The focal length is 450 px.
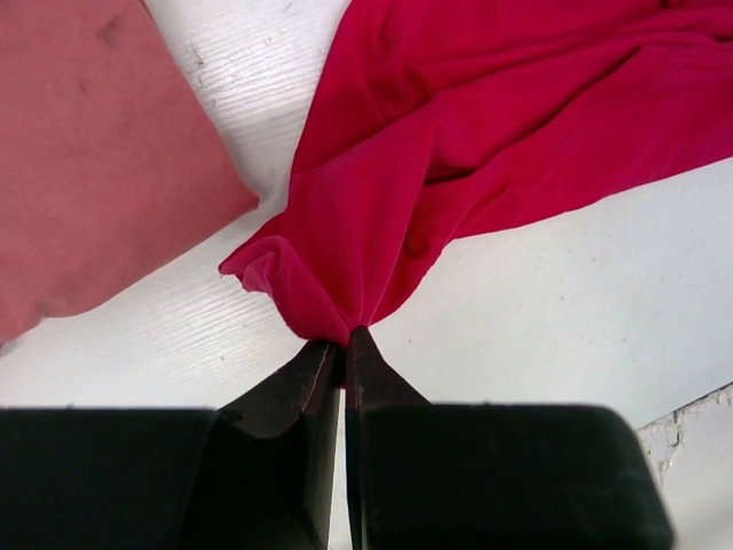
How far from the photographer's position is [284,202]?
28.1cm

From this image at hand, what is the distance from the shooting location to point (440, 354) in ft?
1.135

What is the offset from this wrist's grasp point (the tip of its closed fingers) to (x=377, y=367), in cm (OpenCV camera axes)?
(0.9, 0.2, -4.7)

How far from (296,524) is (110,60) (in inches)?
8.49

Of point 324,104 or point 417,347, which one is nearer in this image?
point 324,104

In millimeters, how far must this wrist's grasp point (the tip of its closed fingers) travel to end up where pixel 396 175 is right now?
121

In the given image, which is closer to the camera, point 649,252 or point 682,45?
point 682,45

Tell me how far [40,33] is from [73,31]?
0.013 metres

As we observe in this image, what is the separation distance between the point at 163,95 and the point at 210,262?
10.5cm

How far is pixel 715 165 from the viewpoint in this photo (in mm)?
354

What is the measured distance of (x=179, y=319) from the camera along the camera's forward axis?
28.9cm

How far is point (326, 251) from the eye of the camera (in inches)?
7.20

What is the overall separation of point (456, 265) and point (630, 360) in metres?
0.203

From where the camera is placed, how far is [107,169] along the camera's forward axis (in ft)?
0.694

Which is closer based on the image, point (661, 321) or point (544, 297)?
point (544, 297)

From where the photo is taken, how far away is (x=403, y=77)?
0.881 feet

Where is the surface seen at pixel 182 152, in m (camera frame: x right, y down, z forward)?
(-0.089, -0.064, 0.221)

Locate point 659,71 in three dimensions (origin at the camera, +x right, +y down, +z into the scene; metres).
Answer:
(0.198, -0.140, 0.295)

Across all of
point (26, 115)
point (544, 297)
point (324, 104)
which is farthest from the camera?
point (544, 297)

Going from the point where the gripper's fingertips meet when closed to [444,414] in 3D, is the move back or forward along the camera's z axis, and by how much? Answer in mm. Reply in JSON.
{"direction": "back", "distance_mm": 115}

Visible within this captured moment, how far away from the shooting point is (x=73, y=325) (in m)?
0.274

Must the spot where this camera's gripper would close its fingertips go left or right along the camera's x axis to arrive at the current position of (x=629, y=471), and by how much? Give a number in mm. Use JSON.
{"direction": "right", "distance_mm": 25}

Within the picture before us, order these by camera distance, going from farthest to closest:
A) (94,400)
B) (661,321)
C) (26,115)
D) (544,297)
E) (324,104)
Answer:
1. (661,321)
2. (544,297)
3. (94,400)
4. (324,104)
5. (26,115)

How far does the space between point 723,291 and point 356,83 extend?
1.235 ft

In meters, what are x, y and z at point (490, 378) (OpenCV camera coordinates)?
(0.105, 0.079, 0.365)

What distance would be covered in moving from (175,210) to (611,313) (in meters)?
0.344

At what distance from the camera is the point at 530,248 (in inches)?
13.25
